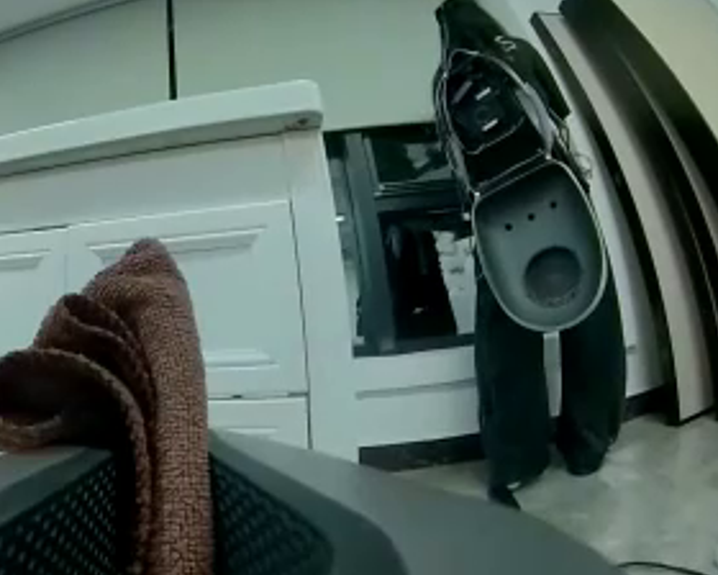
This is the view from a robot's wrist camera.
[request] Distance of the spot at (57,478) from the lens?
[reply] Close to 0.059 m.
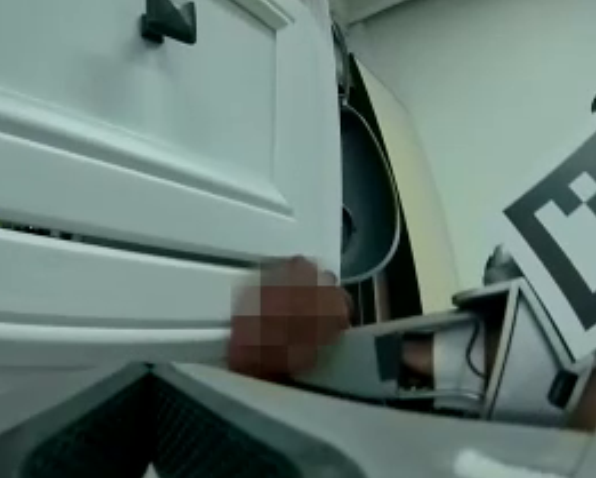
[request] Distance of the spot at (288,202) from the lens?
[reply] Close to 0.241 m.
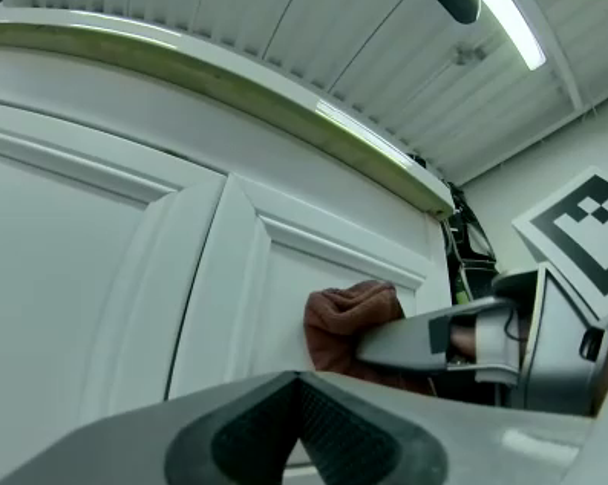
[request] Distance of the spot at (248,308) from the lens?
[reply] Close to 0.164 m.
